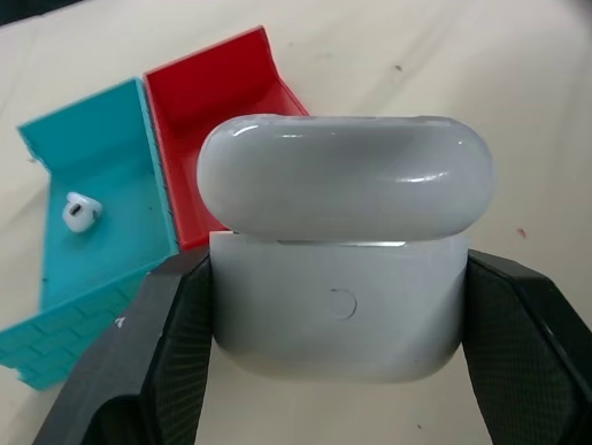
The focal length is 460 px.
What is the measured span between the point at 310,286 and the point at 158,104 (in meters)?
0.26

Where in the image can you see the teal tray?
(130, 222)

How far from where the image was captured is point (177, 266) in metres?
0.09

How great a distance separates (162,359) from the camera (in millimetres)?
62

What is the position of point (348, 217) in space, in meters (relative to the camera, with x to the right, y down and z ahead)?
(0.009, -0.001, 0.079)

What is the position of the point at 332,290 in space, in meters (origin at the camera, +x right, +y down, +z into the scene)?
(0.007, 0.013, 0.083)

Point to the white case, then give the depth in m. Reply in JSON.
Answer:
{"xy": [339, 248], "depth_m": 0.084}

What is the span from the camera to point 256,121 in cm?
8.4

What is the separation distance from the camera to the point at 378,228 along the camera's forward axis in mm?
79

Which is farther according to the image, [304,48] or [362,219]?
[304,48]

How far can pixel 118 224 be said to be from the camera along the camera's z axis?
28.5cm

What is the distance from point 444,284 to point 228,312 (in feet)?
0.14

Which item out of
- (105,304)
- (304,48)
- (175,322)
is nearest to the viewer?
(175,322)

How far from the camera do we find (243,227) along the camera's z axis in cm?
8.2

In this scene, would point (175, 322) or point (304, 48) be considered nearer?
point (175, 322)

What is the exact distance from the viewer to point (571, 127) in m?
0.24

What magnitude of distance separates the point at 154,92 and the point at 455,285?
0.903 ft

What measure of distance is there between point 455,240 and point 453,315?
0.047 feet

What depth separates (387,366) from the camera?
0.08 metres

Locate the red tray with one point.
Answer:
[216, 106]
